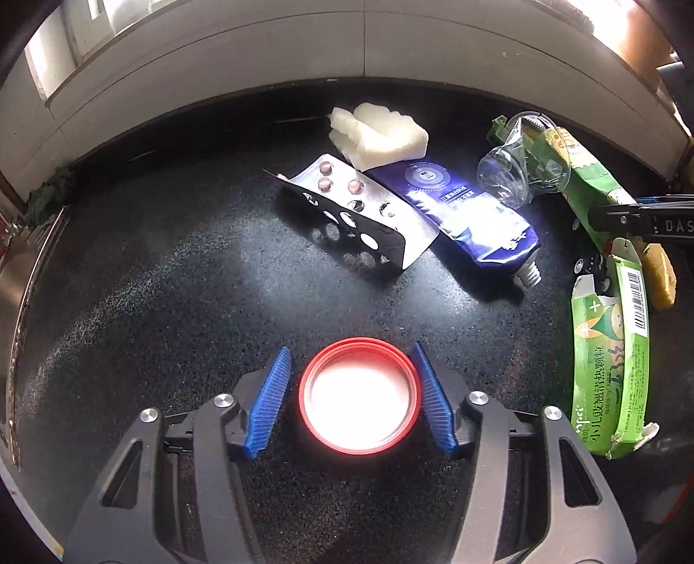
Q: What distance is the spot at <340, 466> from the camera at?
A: 10.0 centimeters
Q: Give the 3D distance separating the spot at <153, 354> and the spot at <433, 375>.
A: 15.3 centimeters
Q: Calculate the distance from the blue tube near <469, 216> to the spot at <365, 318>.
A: 8.6 centimeters
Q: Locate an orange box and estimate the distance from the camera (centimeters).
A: can't see any orange box
